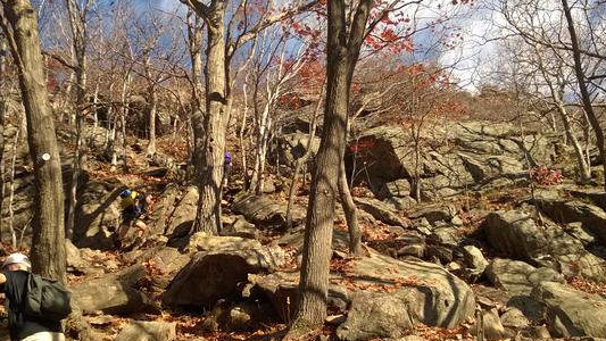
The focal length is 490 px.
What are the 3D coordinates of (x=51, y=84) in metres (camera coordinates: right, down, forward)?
(-14.26, -4.87, 27.09)

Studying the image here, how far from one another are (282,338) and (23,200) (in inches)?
464

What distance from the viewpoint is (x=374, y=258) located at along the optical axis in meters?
9.79

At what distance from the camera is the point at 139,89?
2703 centimetres

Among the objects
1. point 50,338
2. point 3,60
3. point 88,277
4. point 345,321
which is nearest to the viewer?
point 50,338

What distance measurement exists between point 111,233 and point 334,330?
926 centimetres

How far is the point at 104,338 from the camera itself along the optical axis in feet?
21.2

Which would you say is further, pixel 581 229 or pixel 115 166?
pixel 115 166

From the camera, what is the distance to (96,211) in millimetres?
14264

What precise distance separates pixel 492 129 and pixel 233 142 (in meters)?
12.1

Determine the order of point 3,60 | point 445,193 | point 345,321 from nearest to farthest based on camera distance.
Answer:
point 345,321 → point 3,60 → point 445,193

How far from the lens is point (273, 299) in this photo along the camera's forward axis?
7368 millimetres

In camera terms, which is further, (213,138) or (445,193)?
(445,193)

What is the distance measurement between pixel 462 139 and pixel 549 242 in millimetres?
9356

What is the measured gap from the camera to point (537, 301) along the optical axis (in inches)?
341

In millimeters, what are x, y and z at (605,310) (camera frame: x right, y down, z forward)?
(4443, 2069, 7599)

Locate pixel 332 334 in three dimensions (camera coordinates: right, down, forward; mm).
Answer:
(371, 2111, 6397)

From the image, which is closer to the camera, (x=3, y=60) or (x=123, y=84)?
(x=3, y=60)

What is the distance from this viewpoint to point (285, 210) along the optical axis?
46.1 feet

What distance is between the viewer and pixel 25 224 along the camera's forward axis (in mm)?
13687

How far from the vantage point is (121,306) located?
744cm

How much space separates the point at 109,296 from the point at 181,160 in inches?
593

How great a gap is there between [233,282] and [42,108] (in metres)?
3.91
